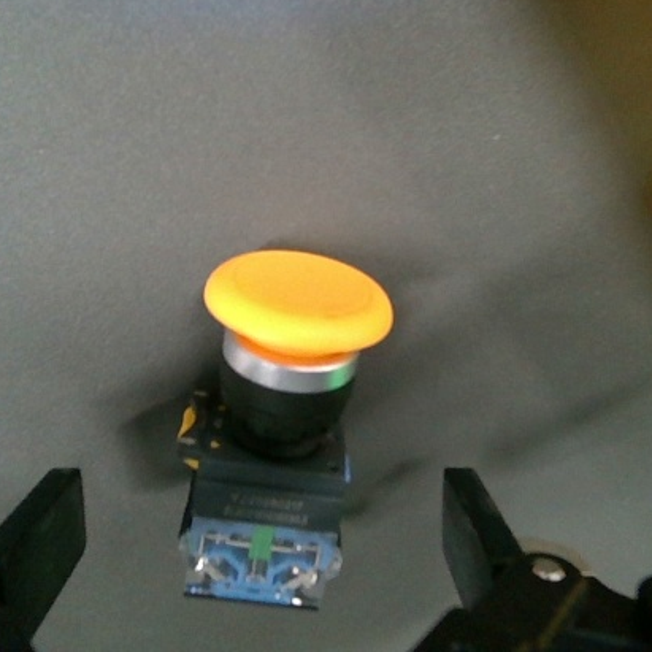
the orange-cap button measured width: 3.8 cm
